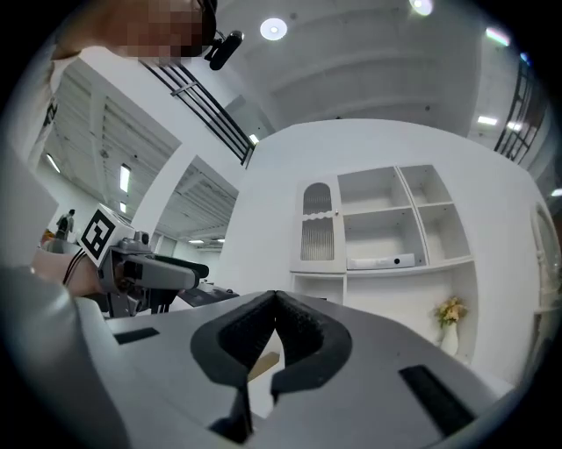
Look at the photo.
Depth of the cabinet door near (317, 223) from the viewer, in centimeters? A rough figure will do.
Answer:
75 centimeters
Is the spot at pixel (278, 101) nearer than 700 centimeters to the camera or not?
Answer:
yes
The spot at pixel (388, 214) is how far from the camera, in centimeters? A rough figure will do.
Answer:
61 centimeters
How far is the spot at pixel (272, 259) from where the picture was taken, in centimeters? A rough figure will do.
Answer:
109 centimeters
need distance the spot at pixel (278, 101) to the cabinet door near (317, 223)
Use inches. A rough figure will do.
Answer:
166 inches
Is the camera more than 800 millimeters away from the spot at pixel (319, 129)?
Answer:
yes
